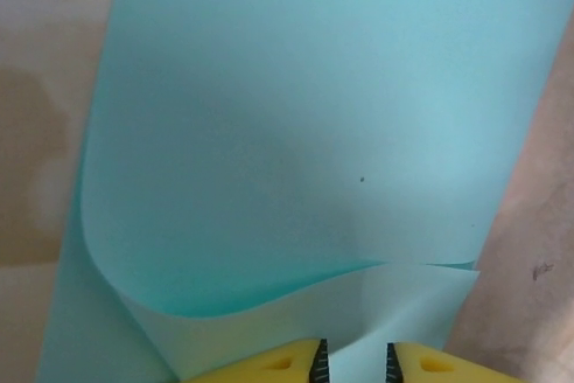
Seen from the gripper's frame, the fingertips reach the flat sheet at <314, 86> by moving 0.7 centimeters to the left, 5.5 centimeters up and 0.5 centimeters forward.
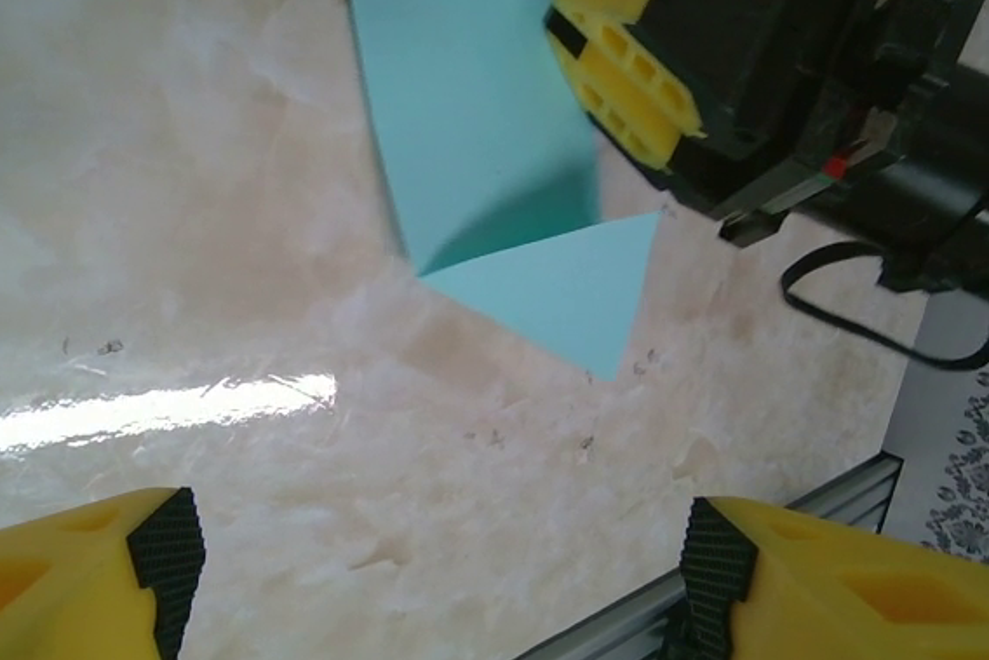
Seen from the gripper's frame, the fingertips reach the sheet at <467, 80> by moving 0.7 centimeters to the right, 3.3 centimeters up and 15.0 centimeters forward.
